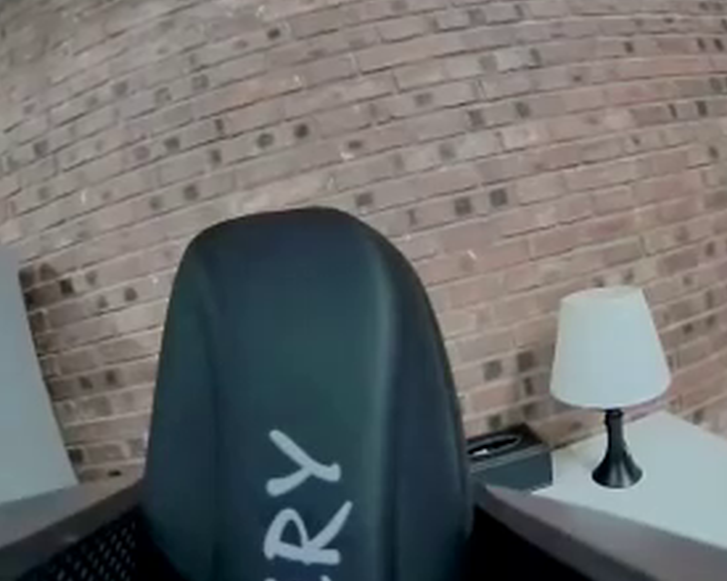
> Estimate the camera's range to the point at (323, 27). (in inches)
roughly 31.5 inches
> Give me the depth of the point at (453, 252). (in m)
roughly 0.838 metres
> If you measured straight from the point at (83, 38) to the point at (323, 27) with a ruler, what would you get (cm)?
roughly 62.3 centimetres
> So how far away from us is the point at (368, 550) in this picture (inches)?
roughly 2.5 inches
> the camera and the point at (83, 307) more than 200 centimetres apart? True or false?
false
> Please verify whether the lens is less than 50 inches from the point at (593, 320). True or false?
true
